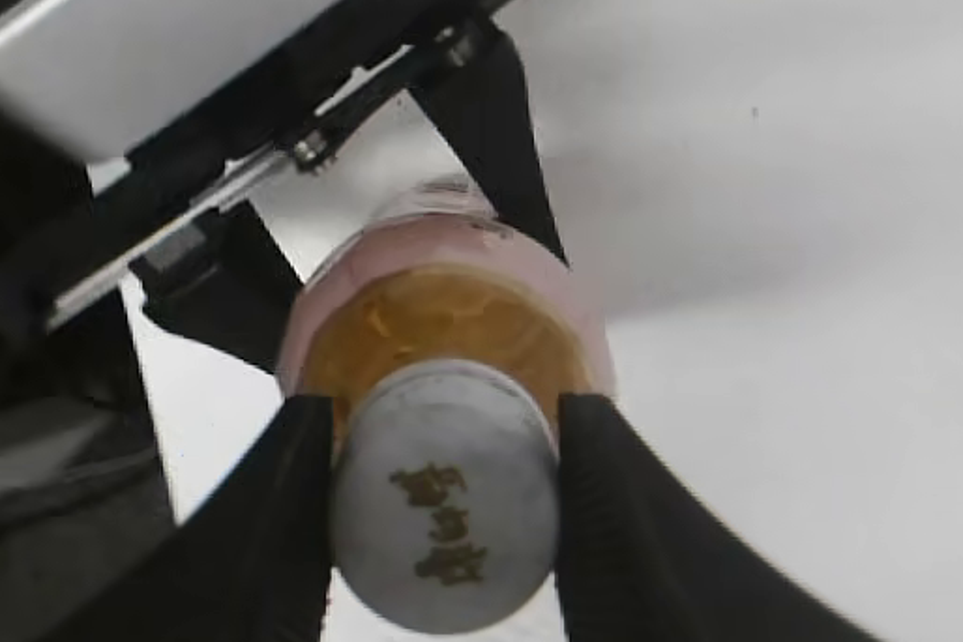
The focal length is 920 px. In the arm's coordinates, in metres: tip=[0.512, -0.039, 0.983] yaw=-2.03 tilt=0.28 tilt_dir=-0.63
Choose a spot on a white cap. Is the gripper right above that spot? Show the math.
White cap: pixel (444, 500)
Going straight down, the gripper lands at: (449, 465)
Offset right in the image: about -0.001 m
Offset up in the image: about 0.000 m
Image right, in the arm's axes = (cos(yaw), sin(yaw)) = (cos(-2.03), sin(-2.03)) = (-0.443, -0.896)
Image up, in the arm's axes = (-sin(yaw), cos(yaw)) = (0.896, -0.443)
Move = offset right * image right + offset up * image up = -0.001 * (-0.443, -0.896) + 0.000 * (0.896, -0.443) = (0.000, 0.001) m
Target = tip + move = (0.512, -0.039) + (0.000, 0.001) = (0.512, -0.038) m
Distance to move = sqrt(0.000^2 + 0.001^2) = 0.001 m
Lined up (within 0.02 m)? 0.001 < 0.02, so yes
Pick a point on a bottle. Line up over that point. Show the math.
Bottle: pixel (437, 317)
Going straight down, the gripper lands at: (449, 465)
Offset right in the image: about 0.000 m
Offset up in the image: about 0.013 m
Image right, in the arm's axes = (cos(yaw), sin(yaw)) = (cos(-2.03), sin(-2.03)) = (-0.443, -0.896)
Image up, in the arm's axes = (-sin(yaw), cos(yaw)) = (0.896, -0.443)
Move = offset right * image right + offset up * image up = 0.000 * (-0.443, -0.896) + 0.013 * (0.896, -0.443) = (0.012, -0.006) m
Target = tip + move = (0.512, -0.039) + (0.012, -0.006) = (0.524, -0.045) m
Distance to move = sqrt(0.012^2 + (-0.006)^2) = 0.013 m
Already lined up (within 0.02 m)? 0.013 < 0.02, so yes
